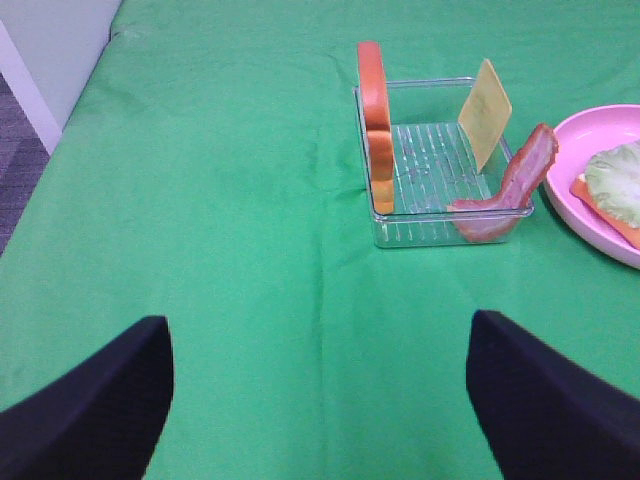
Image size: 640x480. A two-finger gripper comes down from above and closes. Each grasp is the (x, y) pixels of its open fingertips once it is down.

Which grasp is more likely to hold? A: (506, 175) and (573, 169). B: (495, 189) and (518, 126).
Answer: A

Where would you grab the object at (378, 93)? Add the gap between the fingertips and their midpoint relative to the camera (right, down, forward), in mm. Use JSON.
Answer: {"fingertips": [[455, 146], [562, 166]], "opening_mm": 86, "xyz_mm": [160, -52, 419]}

